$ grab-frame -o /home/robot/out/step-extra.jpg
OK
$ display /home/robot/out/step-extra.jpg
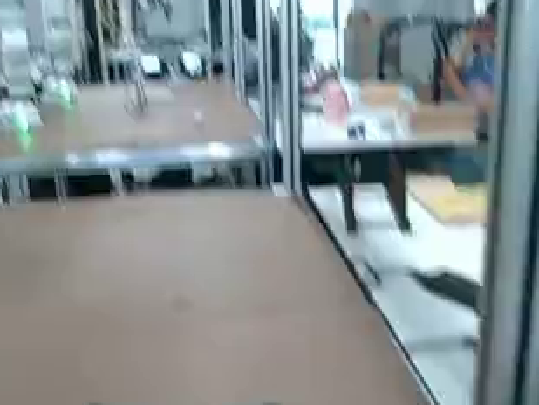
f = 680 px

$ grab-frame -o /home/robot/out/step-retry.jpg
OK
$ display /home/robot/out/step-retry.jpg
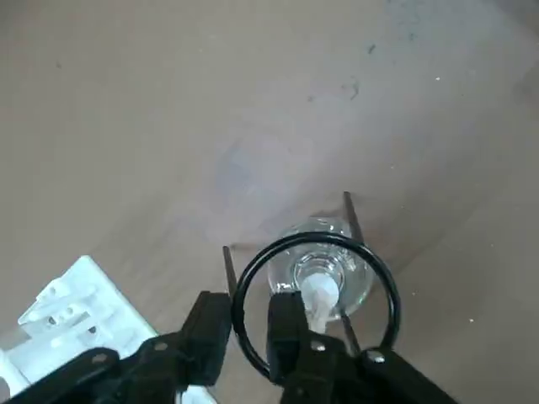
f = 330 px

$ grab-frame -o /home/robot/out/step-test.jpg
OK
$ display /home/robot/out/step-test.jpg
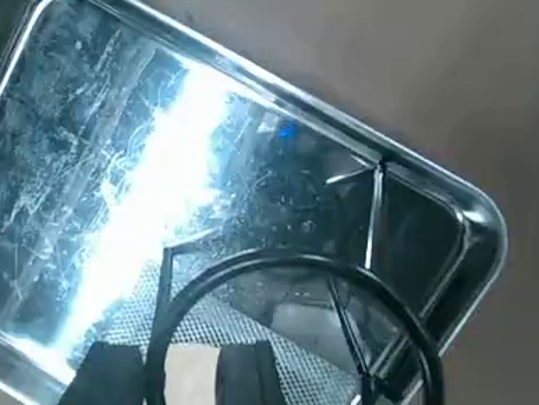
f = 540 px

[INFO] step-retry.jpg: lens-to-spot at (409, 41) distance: 0.26 m
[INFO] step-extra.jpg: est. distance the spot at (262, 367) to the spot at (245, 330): 0.11 m
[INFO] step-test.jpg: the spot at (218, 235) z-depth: 0.27 m
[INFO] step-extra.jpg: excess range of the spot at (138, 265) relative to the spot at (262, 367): 0.37 m
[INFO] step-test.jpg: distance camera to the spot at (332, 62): 0.25 m
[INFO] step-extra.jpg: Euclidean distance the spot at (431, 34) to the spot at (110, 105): 1.65 m
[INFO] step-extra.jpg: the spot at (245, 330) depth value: 0.95 m
